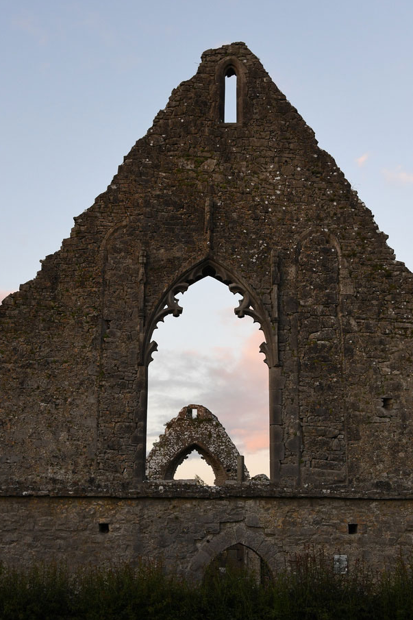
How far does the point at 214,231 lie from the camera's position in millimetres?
12104

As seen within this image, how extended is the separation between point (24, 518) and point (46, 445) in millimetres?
1068

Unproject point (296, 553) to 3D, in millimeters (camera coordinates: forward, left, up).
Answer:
(10606, -1257, -3414)

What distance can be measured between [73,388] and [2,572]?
113 inches

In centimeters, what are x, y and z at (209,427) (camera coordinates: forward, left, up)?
(2062, -7, -319)

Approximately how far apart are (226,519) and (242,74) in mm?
7338

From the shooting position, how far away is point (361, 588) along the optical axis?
905 cm

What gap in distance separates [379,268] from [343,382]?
1.96 meters

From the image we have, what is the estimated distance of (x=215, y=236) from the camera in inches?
475

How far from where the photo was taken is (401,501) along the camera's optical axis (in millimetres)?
10945

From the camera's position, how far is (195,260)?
11898mm

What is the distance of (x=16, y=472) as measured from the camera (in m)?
10.9

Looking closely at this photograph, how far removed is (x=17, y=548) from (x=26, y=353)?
2.83 metres

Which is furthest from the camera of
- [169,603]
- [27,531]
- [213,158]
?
[213,158]

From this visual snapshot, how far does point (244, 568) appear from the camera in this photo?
385 inches

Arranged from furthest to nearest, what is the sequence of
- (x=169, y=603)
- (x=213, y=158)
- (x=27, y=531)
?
(x=213, y=158) > (x=27, y=531) > (x=169, y=603)

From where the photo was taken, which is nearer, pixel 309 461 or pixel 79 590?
pixel 79 590

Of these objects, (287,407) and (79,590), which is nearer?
(79,590)

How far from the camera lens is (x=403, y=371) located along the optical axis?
38.0ft

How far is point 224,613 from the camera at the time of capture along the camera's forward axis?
8375 mm

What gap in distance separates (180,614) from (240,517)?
2.53 meters

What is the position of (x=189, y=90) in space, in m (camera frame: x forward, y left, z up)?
(12.92, 0.29, 3.67)

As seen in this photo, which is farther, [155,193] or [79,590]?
[155,193]
